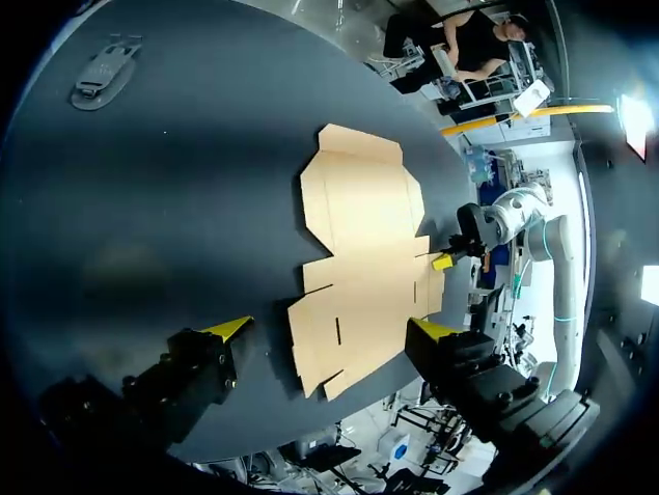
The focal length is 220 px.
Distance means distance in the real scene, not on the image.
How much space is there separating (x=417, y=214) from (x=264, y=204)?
31.1 cm

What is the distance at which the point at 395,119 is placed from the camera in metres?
0.382

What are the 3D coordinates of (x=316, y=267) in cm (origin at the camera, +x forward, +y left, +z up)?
(26.1, 1.6, -2.4)

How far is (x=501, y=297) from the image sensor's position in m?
1.343

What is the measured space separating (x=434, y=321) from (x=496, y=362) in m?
0.491

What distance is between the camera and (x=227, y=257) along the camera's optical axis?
199 millimetres

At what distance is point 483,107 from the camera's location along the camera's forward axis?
7.579 feet

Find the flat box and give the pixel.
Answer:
(360, 257)

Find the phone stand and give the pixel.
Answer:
[105, 71]

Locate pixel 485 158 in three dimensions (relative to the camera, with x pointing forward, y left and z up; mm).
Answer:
(2715, -2557, 1453)

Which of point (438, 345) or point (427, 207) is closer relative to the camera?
point (438, 345)

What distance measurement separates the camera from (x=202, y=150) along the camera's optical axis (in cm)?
17.8

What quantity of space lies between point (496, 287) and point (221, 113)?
4.906 m

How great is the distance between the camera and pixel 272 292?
9.03 inches

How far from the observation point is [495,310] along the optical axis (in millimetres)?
1219

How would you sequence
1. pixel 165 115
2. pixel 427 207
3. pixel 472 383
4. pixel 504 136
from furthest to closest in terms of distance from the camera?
pixel 504 136 → pixel 427 207 → pixel 165 115 → pixel 472 383

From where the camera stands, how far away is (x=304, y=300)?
25.2 cm

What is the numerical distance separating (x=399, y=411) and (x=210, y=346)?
8.177ft

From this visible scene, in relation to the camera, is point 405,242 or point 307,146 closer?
point 307,146
